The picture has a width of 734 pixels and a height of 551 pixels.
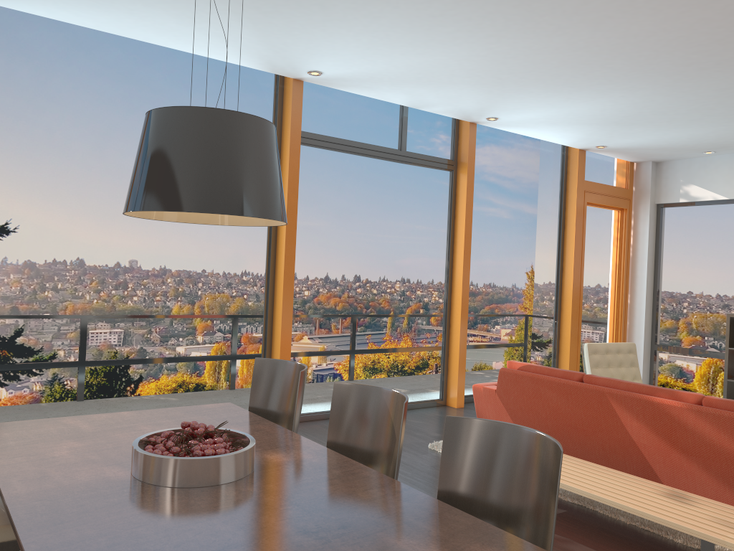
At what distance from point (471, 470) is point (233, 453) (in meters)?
0.80

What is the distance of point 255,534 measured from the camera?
1.74 meters

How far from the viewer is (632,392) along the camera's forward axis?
3.82 metres

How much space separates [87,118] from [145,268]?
48.8 inches

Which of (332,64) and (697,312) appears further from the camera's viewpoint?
(697,312)

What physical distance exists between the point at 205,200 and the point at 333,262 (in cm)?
424

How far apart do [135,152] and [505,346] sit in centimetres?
478

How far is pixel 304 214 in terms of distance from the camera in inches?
237

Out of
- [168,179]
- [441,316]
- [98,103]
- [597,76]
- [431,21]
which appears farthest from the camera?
[441,316]

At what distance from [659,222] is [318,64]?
18.9 ft

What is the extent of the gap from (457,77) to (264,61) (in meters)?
1.64

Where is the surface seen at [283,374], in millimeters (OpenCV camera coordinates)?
(-432, 538, 3287)

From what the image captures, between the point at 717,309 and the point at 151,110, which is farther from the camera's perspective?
the point at 717,309

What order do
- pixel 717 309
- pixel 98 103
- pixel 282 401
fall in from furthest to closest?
1. pixel 717 309
2. pixel 98 103
3. pixel 282 401

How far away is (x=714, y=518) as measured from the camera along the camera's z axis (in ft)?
9.85

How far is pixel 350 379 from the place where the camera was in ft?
20.9

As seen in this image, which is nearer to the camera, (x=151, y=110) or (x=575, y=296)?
(x=151, y=110)

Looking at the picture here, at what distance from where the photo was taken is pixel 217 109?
2.05 m

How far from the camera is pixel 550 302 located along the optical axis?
322 inches

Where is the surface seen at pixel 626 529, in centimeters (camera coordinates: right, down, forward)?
(153, 153, 374)

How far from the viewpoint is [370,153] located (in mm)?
6413

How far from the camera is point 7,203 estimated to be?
458 centimetres

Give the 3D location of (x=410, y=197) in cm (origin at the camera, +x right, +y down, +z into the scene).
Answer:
(46, -77, 677)
